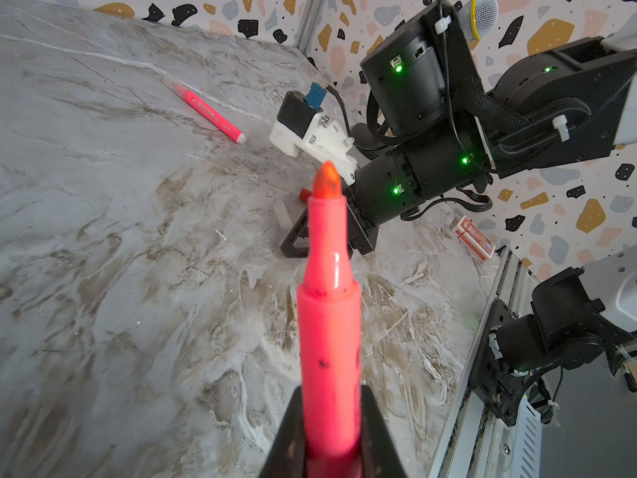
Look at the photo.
From where the picture was taken, the point at [620, 334] is about 26.2 centimeters away.
From the lens, the point at [256, 205] is about 34.9 centimeters away.
The point at [558, 449] appears at a camera distance of 32.7 centimeters.
